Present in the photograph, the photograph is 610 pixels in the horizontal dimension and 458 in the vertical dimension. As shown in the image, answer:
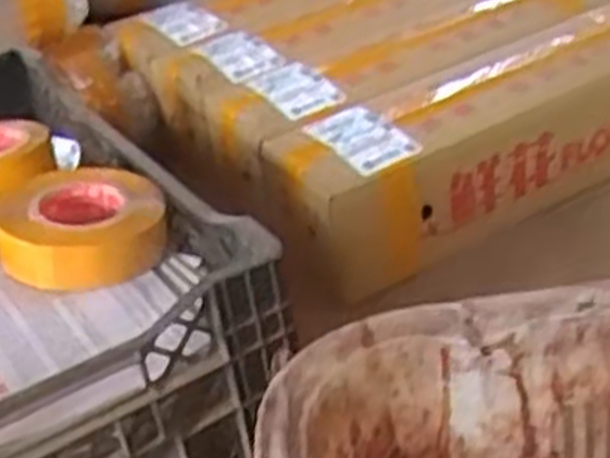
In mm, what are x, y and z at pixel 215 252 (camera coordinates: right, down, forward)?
(-79, 21, 928)

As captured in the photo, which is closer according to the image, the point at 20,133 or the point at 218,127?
the point at 20,133

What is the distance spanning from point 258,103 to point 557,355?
29.81 inches

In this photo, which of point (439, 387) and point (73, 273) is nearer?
point (439, 387)

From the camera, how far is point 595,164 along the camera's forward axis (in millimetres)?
1279

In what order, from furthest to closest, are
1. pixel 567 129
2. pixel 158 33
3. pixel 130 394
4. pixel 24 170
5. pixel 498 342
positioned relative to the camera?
1. pixel 158 33
2. pixel 567 129
3. pixel 24 170
4. pixel 130 394
5. pixel 498 342

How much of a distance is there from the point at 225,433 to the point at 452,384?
0.406 metres

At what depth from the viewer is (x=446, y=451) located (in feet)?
1.710

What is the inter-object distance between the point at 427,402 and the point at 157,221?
0.494 m

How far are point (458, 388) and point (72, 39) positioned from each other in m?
1.084

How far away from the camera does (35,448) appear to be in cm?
75.4

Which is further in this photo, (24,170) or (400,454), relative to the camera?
(24,170)

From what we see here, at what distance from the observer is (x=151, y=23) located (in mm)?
1460

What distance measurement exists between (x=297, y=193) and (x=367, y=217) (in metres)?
0.096

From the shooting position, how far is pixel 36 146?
3.532ft

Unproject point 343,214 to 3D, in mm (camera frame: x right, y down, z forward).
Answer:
(43, -16, 1139)

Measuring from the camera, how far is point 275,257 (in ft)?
2.625

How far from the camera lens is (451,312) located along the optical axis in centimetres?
49.5

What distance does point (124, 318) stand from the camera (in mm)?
861

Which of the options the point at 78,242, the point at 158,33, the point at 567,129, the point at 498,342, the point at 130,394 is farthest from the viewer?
the point at 158,33

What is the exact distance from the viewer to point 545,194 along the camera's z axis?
1.247 m

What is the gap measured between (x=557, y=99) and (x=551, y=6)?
212mm

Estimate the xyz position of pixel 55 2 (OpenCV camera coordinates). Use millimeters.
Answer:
(-331, -303, 1406)
